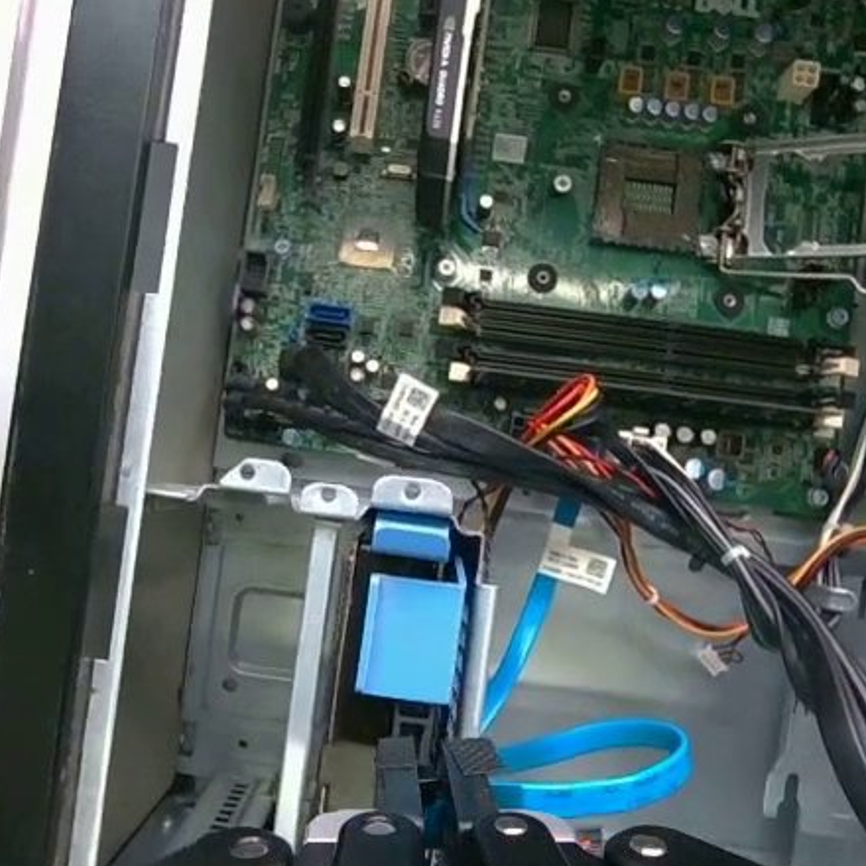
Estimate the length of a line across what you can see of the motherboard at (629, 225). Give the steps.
Physical size: about 23.0 cm
Opposite edges: (259, 170), (851, 258)
Apparent size = sqrt((851 - 259)^2 + (258 - 170)^2) = 599 px
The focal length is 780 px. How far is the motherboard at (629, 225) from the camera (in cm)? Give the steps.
Depth = focal length * physical size / apparent size = 780 * 23.0 / 599 = 29.9 cm
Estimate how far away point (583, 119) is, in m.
0.313
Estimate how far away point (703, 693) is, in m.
0.321
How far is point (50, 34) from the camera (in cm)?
33.9
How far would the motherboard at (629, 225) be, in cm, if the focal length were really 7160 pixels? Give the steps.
Depth = focal length * physical size / apparent size = 7160 * 23.0 / 599 = 274.9 cm
